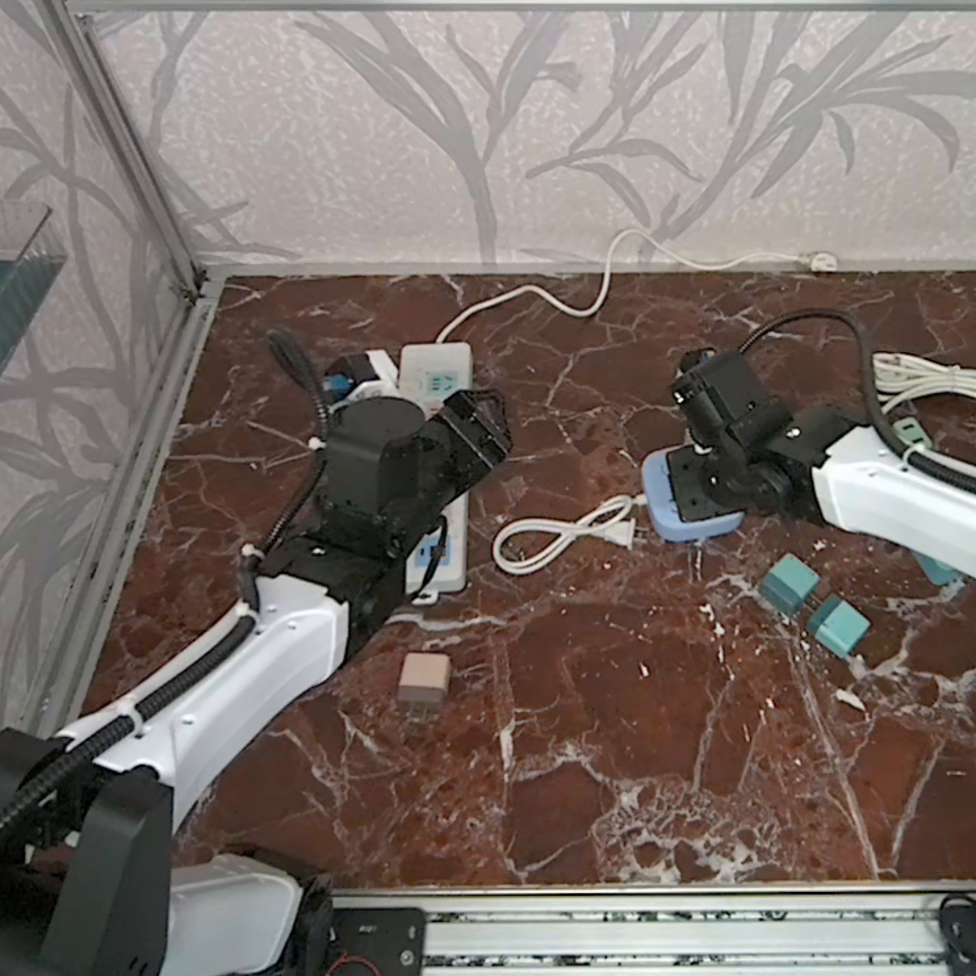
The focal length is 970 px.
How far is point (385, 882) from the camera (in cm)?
80.1
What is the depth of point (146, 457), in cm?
110.6
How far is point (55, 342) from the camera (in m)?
1.008
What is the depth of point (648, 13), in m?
1.020
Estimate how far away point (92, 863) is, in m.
0.418
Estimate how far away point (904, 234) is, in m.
1.266
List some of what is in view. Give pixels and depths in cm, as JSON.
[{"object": "white power strip cable", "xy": [820, 263], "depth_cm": 125.9}]
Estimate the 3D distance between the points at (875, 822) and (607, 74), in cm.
79.0
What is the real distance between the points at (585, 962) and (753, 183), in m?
0.845
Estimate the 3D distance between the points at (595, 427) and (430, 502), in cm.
37.8
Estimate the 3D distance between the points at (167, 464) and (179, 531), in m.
0.093
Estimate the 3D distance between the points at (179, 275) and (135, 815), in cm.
95.3
